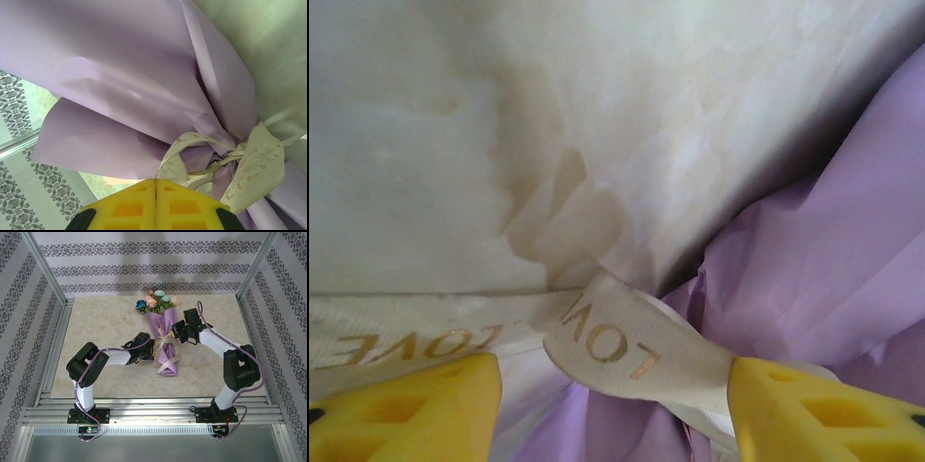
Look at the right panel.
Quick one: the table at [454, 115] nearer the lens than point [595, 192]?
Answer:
yes
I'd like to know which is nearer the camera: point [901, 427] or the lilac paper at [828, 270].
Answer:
Point [901, 427], by the look of it.
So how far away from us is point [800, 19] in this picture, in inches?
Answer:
The depth is 3.5 inches.
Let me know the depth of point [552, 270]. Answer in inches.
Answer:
Somewhere near 3.5 inches.
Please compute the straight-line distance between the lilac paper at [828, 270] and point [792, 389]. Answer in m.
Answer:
~0.056 metres
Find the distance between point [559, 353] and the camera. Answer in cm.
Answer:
9.8 centimetres.
